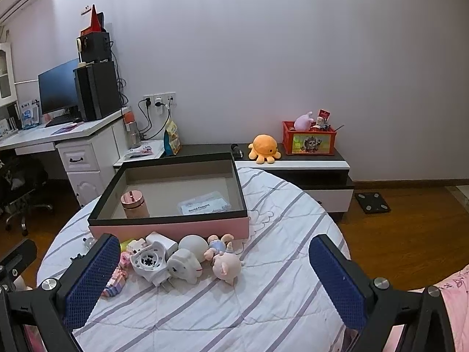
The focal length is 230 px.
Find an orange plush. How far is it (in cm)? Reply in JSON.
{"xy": [263, 149], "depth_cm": 128.8}
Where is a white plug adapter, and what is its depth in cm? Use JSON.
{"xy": [149, 260], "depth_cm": 31.4}
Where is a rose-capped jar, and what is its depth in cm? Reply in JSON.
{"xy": [134, 203], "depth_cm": 39.6}
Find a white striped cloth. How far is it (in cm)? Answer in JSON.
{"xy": [218, 324], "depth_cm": 23.4}
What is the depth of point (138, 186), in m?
0.549
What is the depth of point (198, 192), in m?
0.504
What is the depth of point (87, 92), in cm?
120.3
